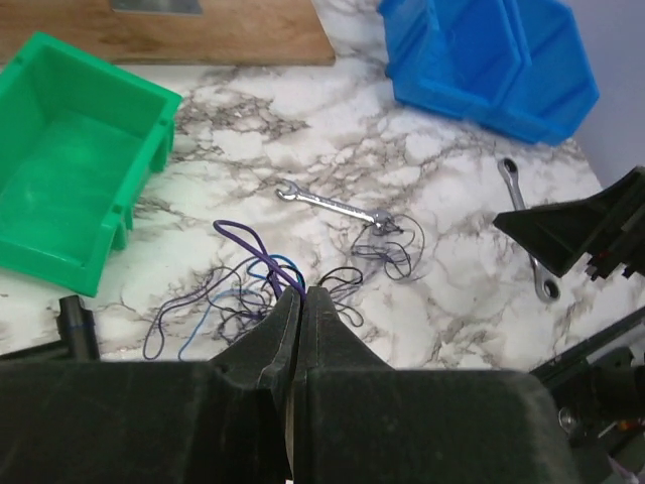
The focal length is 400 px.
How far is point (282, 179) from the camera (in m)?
0.45
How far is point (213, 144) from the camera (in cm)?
43.3
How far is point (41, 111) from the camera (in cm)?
34.5
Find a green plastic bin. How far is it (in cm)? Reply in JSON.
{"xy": [88, 128], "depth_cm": 37.9}
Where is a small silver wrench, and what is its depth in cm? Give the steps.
Position in the image: (379, 217)
Edges: (284, 189), (387, 221)
Apparent size = √((387 − 284)² + (221 − 189)²) = 108 px
Physical size ≈ 13.3 cm
Distance from the camera = focal length × physical size ÷ apparent size = 400 × 13.3 ÷ 108 = 49.3 cm
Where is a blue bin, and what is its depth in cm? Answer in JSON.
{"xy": [456, 59], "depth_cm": 65.5}
